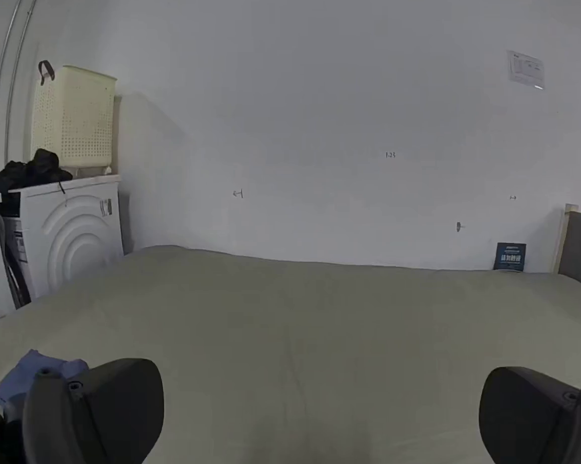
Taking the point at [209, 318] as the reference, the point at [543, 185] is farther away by 11.2 inches.
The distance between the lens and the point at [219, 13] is 42.1 inches.
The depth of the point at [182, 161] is 49.5 inches.
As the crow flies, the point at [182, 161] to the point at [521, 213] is 63.2 inches.
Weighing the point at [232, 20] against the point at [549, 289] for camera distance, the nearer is the point at [549, 289].
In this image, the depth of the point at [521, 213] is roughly 40.4 inches.
